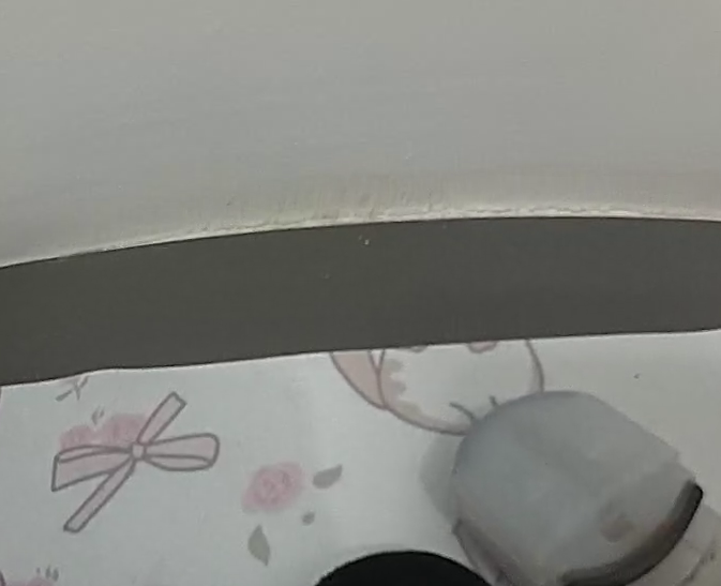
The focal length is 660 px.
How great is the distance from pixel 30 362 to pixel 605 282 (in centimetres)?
15.8

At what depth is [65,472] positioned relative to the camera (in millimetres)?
137

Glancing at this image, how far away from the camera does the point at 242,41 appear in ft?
0.510

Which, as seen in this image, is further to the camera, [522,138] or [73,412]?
[522,138]

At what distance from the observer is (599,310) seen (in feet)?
0.533

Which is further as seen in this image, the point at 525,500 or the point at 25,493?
the point at 25,493

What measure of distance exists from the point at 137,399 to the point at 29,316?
5.6cm

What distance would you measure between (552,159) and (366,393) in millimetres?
88

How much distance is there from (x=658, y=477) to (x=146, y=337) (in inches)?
5.01

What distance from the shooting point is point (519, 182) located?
188 millimetres

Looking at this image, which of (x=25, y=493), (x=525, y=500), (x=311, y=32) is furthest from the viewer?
(x=311, y=32)

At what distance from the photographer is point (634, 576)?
0.096 meters

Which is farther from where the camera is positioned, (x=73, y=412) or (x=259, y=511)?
(x=73, y=412)

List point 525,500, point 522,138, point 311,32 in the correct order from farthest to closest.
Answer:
1. point 522,138
2. point 311,32
3. point 525,500

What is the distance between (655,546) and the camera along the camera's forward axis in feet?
0.324

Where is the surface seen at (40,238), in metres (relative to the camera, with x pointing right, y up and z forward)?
(-0.102, 0.021, 0.193)

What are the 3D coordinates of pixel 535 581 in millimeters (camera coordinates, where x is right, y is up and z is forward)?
(29, -47, 99)

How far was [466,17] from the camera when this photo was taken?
15.2 centimetres

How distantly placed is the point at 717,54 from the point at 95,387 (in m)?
0.185

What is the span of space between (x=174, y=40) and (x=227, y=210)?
56 mm

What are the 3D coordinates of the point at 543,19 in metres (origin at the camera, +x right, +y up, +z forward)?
(0.044, 0.071, 0.152)

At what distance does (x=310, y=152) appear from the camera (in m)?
0.180

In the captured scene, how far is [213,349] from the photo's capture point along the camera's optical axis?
161mm
